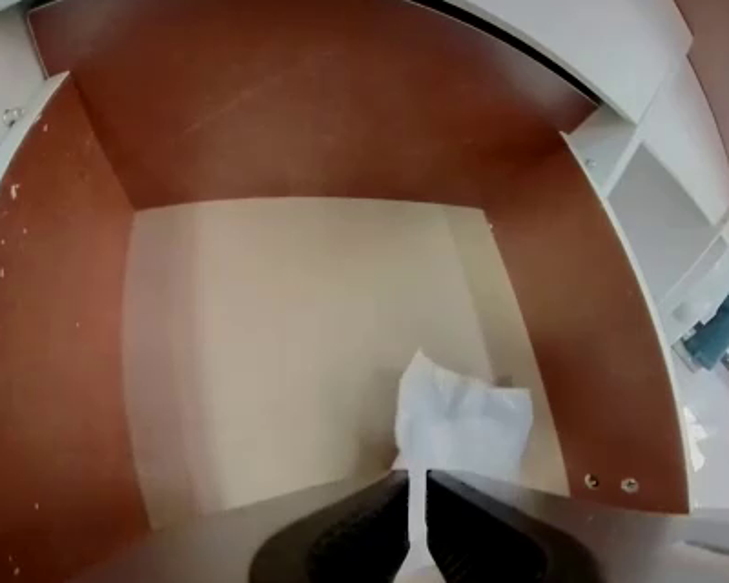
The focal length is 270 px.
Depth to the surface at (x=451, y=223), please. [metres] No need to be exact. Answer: approx. 0.22 meters
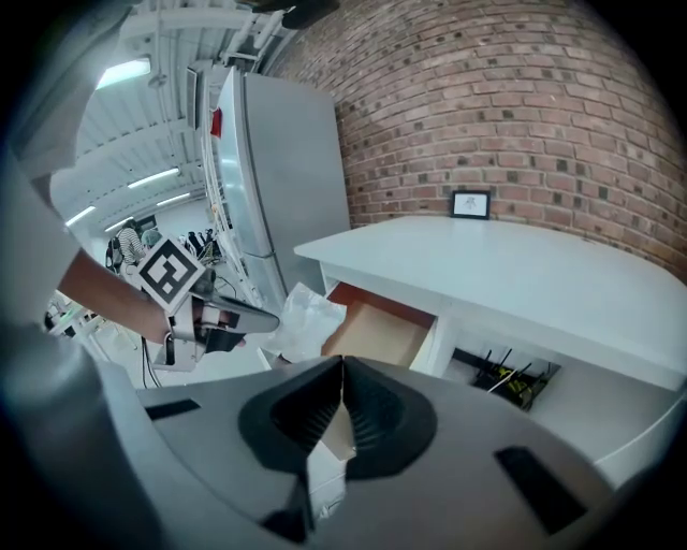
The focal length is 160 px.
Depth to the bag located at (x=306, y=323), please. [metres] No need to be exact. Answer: approx. 0.24 meters
